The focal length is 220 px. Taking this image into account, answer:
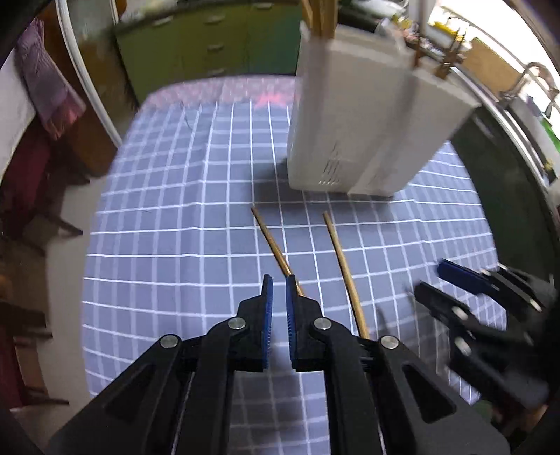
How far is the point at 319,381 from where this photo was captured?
6.05 inches

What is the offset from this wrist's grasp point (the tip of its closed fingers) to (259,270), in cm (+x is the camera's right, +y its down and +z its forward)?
(-1.7, 0.2, 6.1)

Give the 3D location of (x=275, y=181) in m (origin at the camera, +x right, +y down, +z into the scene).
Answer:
(-0.003, -0.052, 0.230)

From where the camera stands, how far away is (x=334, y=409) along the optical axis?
0.124 ft

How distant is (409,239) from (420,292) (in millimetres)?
98

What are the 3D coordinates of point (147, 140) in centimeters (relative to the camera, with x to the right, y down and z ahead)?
(-18.5, -12.5, 24.6)

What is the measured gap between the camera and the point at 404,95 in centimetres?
10.2

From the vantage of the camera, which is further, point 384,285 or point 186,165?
point 186,165

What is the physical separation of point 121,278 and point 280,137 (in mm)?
249

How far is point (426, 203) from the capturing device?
0.783 ft

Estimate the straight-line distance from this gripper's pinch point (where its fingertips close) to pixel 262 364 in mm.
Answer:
71

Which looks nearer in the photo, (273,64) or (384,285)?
(384,285)

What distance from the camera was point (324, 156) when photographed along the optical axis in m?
0.172

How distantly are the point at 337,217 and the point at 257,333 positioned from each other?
0.561ft

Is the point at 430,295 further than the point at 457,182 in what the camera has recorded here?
No

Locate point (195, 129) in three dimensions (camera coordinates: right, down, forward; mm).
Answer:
(-113, -136, 256)

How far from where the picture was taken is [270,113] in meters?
0.277

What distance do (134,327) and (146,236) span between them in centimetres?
9.5

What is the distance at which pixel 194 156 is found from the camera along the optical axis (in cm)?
23.7

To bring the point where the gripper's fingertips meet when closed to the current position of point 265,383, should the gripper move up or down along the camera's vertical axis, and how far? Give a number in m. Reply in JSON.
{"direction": "down", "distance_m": 0.098}

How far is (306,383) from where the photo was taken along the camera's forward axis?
0.153 metres

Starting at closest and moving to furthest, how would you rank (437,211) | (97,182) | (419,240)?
(419,240)
(437,211)
(97,182)

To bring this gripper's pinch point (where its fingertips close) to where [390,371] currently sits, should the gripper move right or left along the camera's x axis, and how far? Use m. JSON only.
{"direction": "right", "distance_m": 0.032}

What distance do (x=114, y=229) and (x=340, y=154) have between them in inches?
9.72

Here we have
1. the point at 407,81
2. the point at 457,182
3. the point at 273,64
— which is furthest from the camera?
the point at 273,64

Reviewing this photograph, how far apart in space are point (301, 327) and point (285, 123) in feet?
0.877

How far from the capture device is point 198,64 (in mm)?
1112
